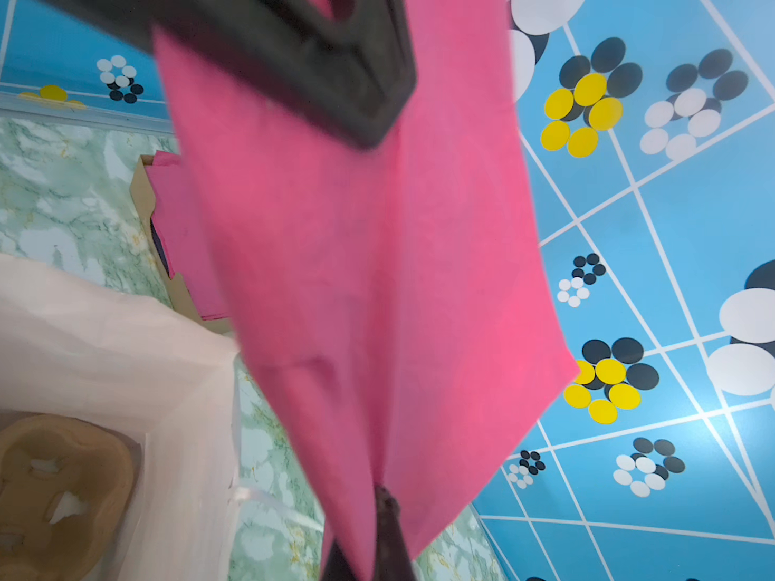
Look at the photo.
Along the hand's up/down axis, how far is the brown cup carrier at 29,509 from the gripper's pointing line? Down 16.6 cm
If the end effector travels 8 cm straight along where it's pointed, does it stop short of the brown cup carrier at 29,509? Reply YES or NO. YES
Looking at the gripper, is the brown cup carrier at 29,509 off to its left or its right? Left
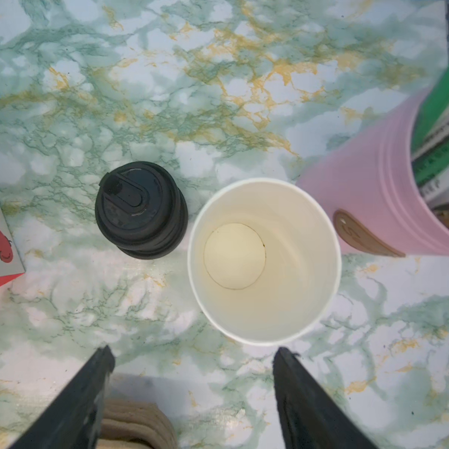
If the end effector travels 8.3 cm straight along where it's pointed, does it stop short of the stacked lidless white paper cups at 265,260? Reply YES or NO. YES
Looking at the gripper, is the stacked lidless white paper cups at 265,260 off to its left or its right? Right
